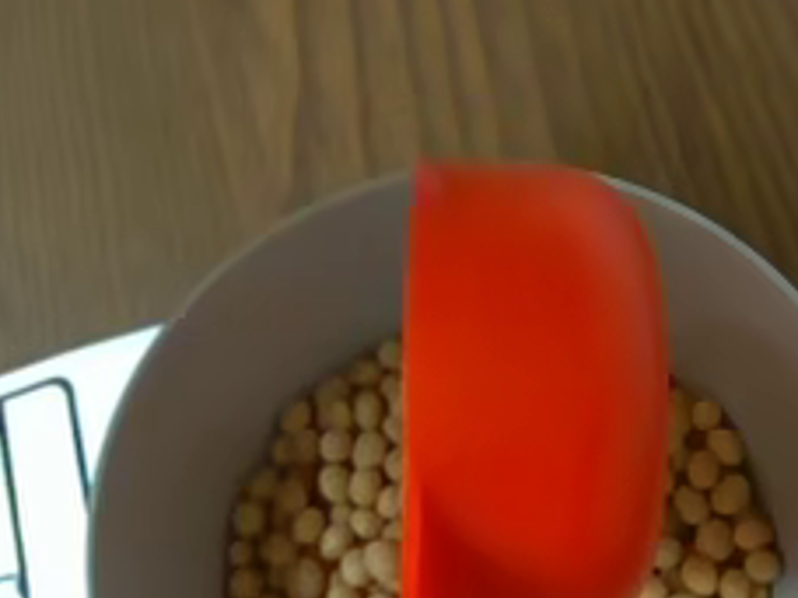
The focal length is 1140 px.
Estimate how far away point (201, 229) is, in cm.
28.6
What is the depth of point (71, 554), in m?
0.239
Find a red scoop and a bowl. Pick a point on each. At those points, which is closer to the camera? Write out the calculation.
Red scoop: pixel (530, 299), depth: about 12.6 cm
Bowl: pixel (295, 302), depth: about 19.9 cm
Depths: 12.6 < 19.9
Closer to the camera: red scoop
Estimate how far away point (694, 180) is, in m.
0.273
